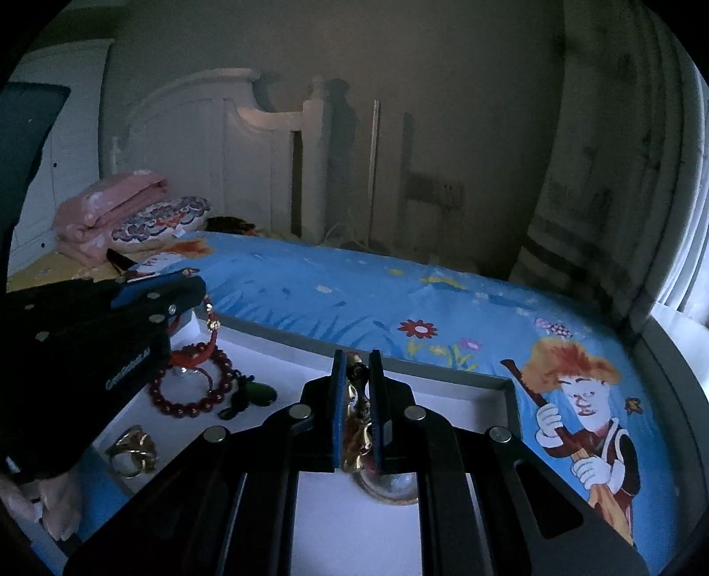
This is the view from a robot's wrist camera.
Seen from the camera, the spot at pixel (165, 334) lies at a depth of nine centimetres.
The segment joining the spot at pixel (392, 186) and the spot at pixel (361, 496) has a length of eighty-three centimetres.
Of the pair the spot at pixel (194, 288) and the spot at pixel (188, 137), the one farther out is the spot at pixel (188, 137).
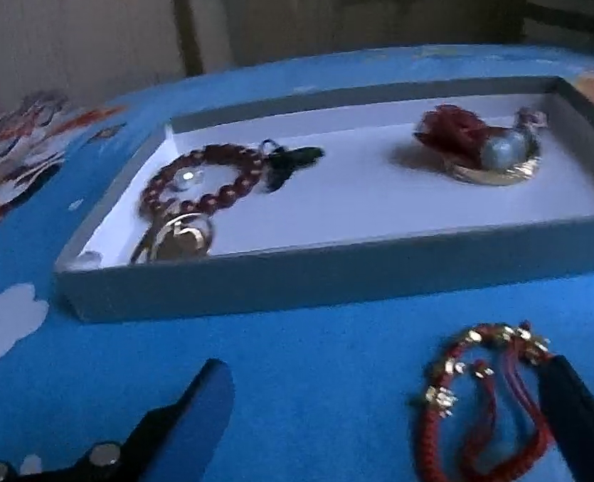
Seen from the camera, the spot at pixel (58, 23) lies at a depth of ninety-two centimetres.
The segment joining the spot at pixel (59, 132) and the spot at pixel (58, 23) has a length of seventy centimetres.
Of the pair the spot at pixel (59, 132) and the spot at pixel (232, 43), the one farther out is the spot at pixel (232, 43).
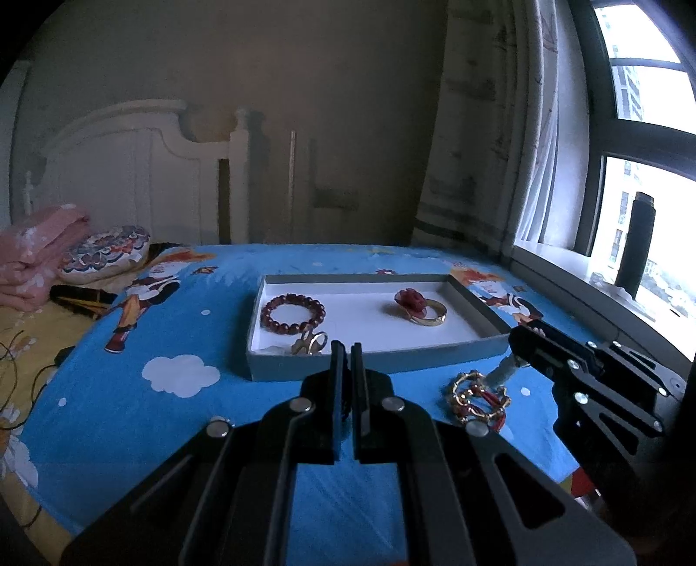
Seen from the camera, the spot at pixel (192, 367) lies at a depth of twenty-three centimetres.
The segment joining the spot at pixel (324, 482) and the spot at pixel (192, 367) has a length of seventeen centimetres.
Of the pair the spot at pixel (547, 429) and the spot at pixel (278, 155), the one farther out is the spot at pixel (278, 155).
